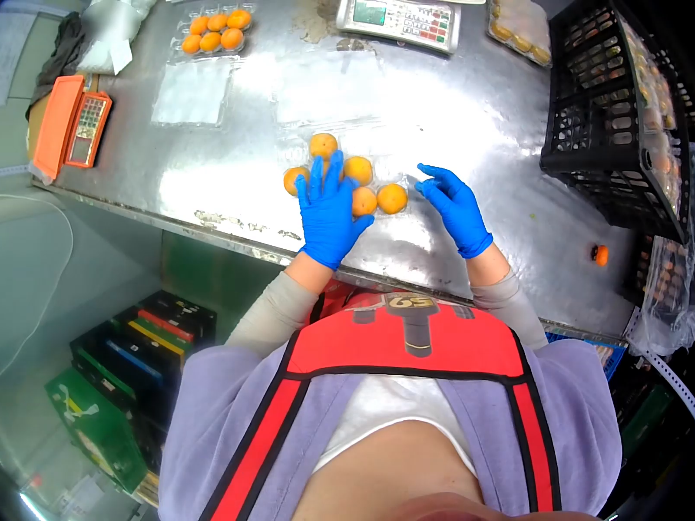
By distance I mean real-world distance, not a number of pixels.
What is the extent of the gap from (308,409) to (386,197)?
34.6 centimetres

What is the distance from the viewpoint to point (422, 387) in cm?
20.1

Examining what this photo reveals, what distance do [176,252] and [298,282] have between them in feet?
4.16

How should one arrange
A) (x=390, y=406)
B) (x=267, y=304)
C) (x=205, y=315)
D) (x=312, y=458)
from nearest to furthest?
(x=312, y=458)
(x=390, y=406)
(x=267, y=304)
(x=205, y=315)

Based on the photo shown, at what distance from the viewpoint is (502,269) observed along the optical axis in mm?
331

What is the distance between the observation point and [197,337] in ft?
3.83

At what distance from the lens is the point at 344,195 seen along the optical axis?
38.8cm

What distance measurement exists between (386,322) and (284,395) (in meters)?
0.12

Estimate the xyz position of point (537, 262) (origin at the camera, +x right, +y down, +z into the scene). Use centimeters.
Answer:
(41.2, 0.6, 47.2)

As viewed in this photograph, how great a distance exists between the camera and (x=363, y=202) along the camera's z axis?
1.425ft

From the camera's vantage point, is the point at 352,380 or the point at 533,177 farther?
the point at 533,177

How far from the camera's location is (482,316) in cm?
25.1

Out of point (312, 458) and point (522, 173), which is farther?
point (522, 173)

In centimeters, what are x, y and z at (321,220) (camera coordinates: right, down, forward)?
(-3.7, -5.8, 39.0)

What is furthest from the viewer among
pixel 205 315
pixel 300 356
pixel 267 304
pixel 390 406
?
pixel 205 315

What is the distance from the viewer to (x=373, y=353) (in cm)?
21.9

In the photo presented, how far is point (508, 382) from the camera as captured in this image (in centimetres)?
18.4

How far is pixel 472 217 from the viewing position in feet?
1.14

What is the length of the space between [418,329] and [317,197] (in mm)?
245

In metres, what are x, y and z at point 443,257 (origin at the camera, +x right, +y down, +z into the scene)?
(0.188, -0.005, 0.501)

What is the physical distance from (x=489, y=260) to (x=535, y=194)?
10.58 inches

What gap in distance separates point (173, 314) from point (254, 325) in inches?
46.62

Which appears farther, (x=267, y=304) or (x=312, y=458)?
(x=267, y=304)
